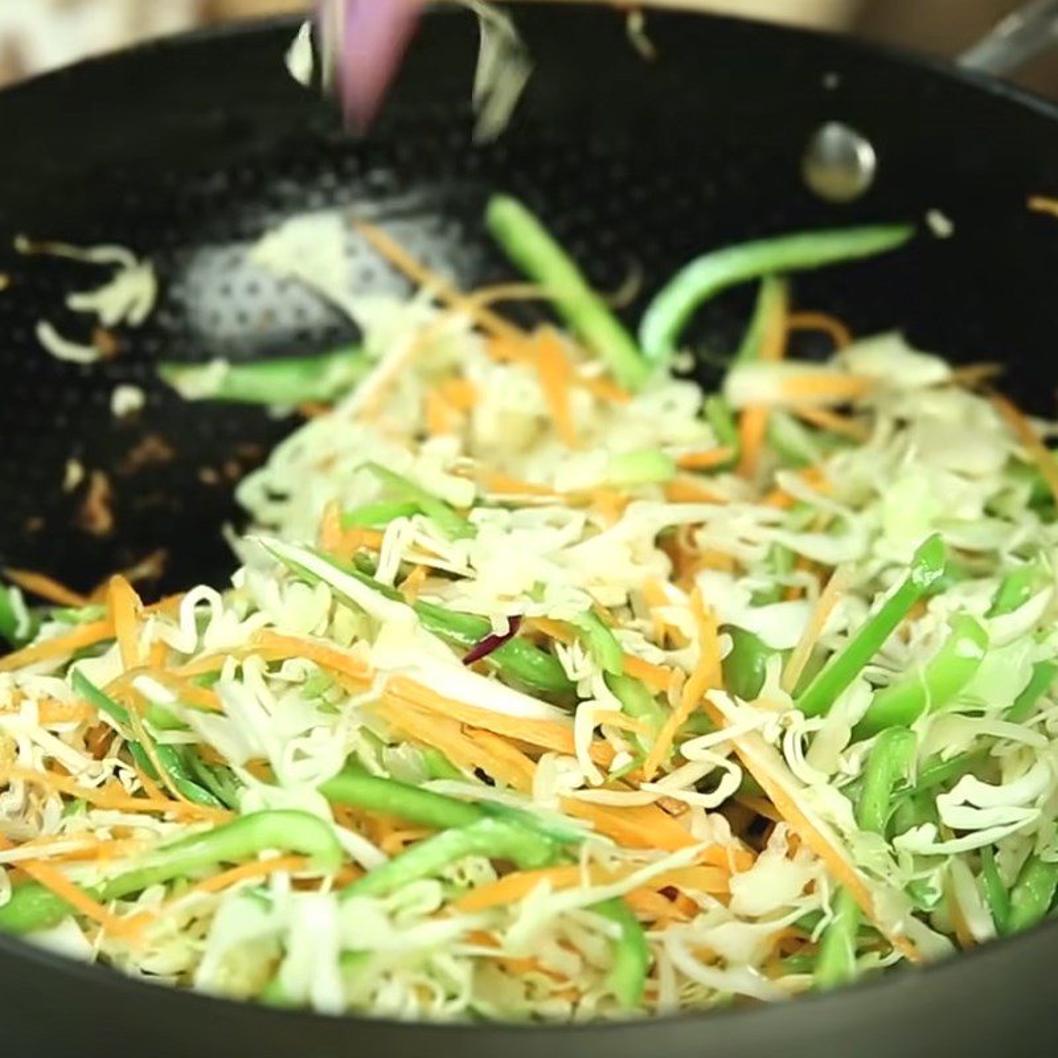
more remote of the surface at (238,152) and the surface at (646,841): surface at (238,152)
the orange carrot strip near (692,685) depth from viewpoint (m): 0.446
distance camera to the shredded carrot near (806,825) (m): 0.428
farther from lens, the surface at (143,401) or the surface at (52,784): surface at (143,401)
